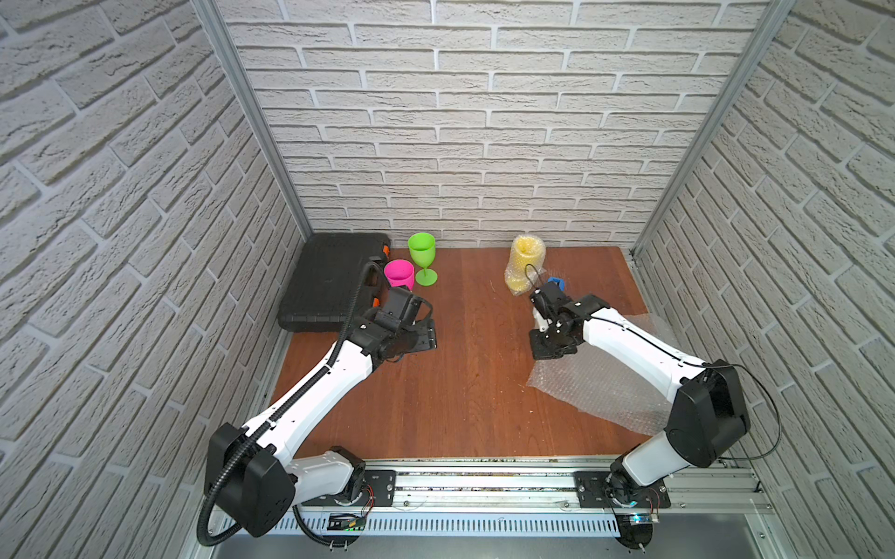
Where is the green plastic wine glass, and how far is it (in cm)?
(423, 246), 104.3 cm
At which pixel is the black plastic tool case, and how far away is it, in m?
(335, 282), 1.039 m
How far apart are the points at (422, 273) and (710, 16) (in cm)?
95.4
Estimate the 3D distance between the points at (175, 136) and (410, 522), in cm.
90.2
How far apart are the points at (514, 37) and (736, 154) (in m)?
0.61
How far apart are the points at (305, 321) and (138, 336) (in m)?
0.40
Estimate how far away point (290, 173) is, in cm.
102.3
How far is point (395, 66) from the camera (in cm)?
80.6
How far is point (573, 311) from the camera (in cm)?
60.9
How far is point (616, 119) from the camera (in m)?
0.90
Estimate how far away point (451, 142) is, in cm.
95.9
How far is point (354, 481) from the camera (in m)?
0.66
